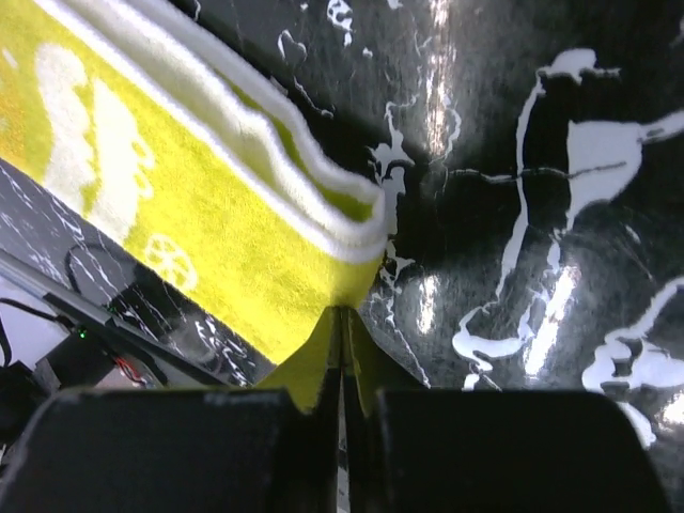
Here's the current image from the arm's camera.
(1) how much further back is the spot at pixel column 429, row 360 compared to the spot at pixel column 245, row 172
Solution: 4.0 centimetres.
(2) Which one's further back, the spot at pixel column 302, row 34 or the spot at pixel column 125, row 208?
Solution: The spot at pixel column 125, row 208.
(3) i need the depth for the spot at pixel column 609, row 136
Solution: 7.8 centimetres.
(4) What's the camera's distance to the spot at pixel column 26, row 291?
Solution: 59.4 centimetres.
